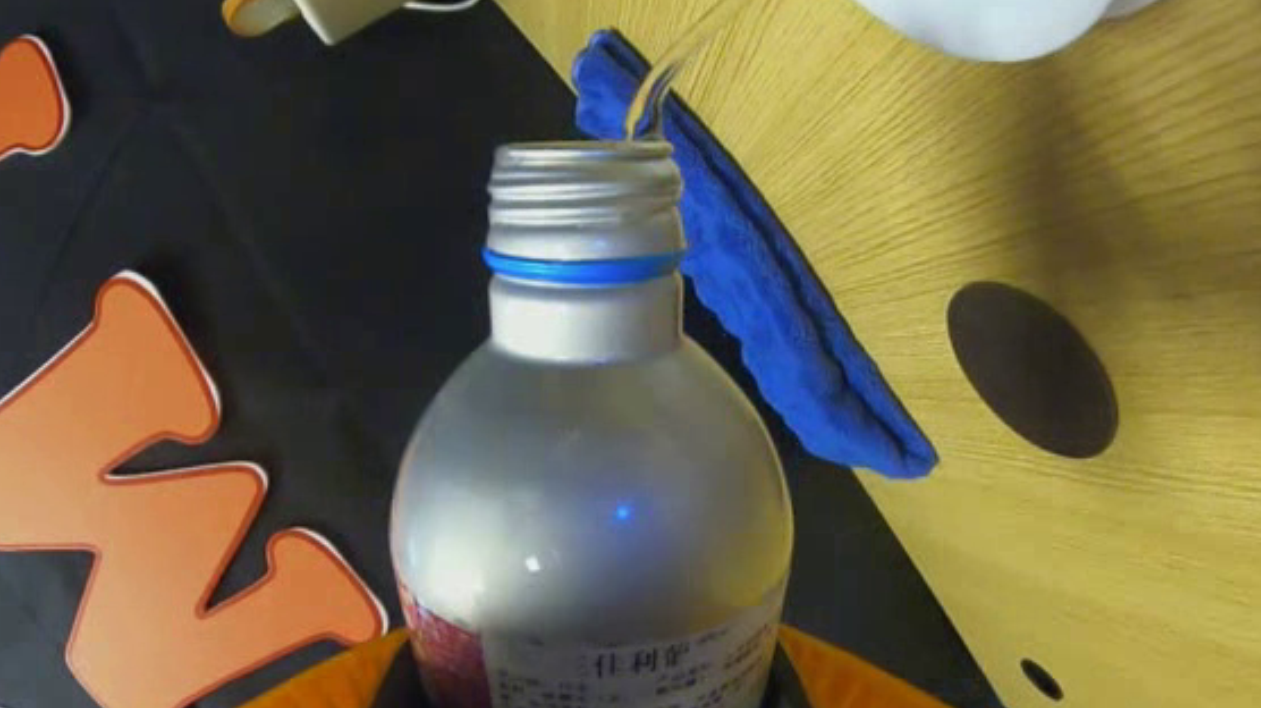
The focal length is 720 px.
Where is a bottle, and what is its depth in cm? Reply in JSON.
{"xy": [595, 500], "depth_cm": 8.5}
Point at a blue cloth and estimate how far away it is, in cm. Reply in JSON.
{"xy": [817, 375], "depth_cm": 36.8}
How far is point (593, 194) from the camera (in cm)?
8.5
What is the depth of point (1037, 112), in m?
0.153
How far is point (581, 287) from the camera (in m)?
0.088
